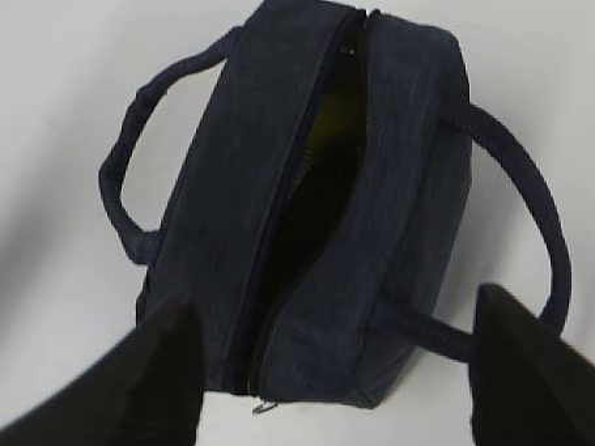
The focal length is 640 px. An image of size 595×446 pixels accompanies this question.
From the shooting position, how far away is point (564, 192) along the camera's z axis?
1.511ft

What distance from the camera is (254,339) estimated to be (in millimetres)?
306

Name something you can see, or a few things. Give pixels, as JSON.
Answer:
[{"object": "lunch bag", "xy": [323, 221]}]

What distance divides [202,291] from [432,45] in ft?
0.520

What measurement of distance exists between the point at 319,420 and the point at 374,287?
0.214 meters

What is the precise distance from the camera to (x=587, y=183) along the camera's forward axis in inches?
18.01

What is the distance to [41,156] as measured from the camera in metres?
0.572

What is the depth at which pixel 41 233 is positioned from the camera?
21.93 inches

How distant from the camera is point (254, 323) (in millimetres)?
307

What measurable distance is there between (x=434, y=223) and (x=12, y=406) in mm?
391

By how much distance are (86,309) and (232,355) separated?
0.910ft

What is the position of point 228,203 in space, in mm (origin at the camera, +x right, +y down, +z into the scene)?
(-32, -9, 299)

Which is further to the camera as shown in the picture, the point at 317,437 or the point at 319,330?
the point at 317,437

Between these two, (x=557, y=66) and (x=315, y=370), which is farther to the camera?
(x=557, y=66)

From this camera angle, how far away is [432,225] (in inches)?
12.54

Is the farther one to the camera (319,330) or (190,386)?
(319,330)

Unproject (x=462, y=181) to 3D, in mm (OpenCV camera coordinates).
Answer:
(91, -23, 351)

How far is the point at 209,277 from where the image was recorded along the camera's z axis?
0.298 meters
